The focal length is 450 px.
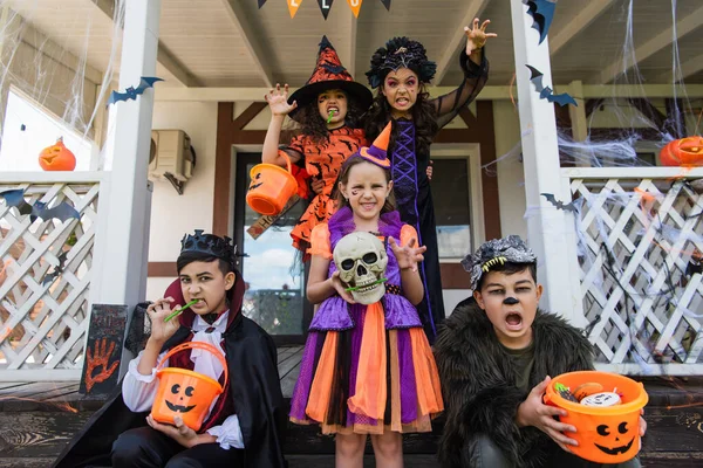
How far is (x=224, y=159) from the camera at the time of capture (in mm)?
4898

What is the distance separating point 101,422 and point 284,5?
325cm

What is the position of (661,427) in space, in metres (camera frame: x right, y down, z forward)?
(1.31, 0.82, 1.89)

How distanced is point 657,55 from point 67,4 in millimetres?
5099

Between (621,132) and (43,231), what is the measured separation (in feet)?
13.2

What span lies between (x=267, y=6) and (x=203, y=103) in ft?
5.65

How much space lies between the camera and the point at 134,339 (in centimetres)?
217

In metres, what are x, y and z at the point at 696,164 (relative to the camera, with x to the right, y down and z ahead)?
(1.82, -0.37, 2.36)

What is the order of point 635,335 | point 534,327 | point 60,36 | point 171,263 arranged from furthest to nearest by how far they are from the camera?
point 171,263, point 60,36, point 635,335, point 534,327

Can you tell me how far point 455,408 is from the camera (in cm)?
147

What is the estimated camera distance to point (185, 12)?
3.64m

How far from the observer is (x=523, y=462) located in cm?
138

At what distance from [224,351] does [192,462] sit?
40cm

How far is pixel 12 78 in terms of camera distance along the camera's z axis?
8.81 feet

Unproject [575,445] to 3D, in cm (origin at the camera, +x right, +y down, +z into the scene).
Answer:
(58, 54, 115)

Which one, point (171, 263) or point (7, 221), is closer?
point (7, 221)

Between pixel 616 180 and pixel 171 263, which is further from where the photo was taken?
pixel 171 263

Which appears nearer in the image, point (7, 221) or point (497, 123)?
point (7, 221)

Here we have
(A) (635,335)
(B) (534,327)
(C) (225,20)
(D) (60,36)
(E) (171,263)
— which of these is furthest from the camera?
(E) (171,263)

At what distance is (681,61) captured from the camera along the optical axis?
4379mm

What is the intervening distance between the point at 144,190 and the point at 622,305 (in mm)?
2531

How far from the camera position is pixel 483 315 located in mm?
1642

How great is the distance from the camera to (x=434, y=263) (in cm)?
223
